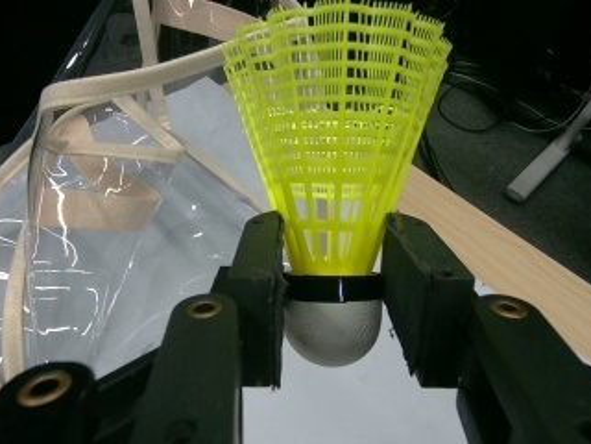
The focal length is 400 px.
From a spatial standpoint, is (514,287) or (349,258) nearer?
(349,258)

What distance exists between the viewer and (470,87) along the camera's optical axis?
169.5 cm

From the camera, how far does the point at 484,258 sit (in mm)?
398

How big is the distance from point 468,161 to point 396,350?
4.151 feet

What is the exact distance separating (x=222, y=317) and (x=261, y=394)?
244 millimetres

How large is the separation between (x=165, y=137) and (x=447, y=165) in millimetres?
1257

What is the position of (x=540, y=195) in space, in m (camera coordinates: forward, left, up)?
(1.338, -0.826, 0.090)

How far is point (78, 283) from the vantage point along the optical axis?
319 millimetres

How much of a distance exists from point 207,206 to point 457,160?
1240 millimetres

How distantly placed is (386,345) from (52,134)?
0.300 metres

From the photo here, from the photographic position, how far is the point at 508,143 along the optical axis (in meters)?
1.489

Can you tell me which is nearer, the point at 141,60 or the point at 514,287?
the point at 141,60

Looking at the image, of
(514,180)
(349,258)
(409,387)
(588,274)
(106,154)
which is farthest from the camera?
(514,180)

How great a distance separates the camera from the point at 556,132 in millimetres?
1541

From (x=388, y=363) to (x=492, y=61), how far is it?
1650 mm

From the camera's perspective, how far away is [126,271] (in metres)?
0.335

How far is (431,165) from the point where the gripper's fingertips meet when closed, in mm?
1354

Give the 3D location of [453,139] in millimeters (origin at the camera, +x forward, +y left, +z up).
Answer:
(1484, -588, 306)

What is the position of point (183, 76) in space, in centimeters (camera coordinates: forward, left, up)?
(18.7, 5.2, 6.7)

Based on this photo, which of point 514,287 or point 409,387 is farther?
point 514,287

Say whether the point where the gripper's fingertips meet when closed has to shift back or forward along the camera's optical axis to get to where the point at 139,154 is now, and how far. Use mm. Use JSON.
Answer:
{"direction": "forward", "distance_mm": 169}

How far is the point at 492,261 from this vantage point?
0.397m

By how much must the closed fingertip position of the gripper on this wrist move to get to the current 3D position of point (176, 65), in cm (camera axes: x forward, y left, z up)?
(7.0, 6.4, 7.7)

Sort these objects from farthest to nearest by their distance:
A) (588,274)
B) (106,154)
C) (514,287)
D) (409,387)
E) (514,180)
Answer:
(514,180) > (588,274) > (514,287) > (409,387) > (106,154)

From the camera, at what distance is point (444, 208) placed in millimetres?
435

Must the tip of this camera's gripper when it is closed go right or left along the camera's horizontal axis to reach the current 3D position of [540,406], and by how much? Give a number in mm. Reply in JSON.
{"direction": "right", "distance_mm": 19}

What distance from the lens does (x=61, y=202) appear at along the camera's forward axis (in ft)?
0.840
